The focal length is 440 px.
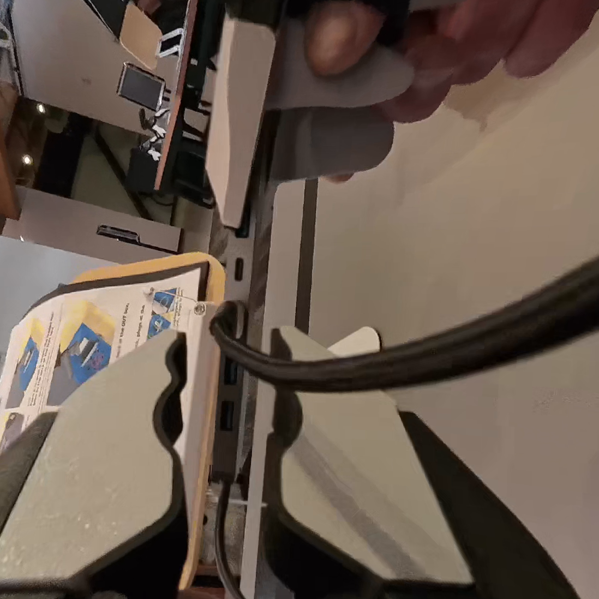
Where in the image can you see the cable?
(498, 333)

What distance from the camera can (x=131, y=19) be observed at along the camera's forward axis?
2.606m

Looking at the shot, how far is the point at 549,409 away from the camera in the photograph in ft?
0.907

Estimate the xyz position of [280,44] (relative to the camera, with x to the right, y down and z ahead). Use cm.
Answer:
(-0.8, -7.4, 14.8)

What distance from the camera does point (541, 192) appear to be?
332 millimetres

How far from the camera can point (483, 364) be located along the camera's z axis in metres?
0.049

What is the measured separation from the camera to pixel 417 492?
75mm

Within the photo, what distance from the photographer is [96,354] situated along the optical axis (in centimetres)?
44.5

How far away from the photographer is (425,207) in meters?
0.444

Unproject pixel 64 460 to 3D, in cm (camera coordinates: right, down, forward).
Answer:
(-4.4, 3.0, 7.1)

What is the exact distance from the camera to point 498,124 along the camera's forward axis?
1.275ft
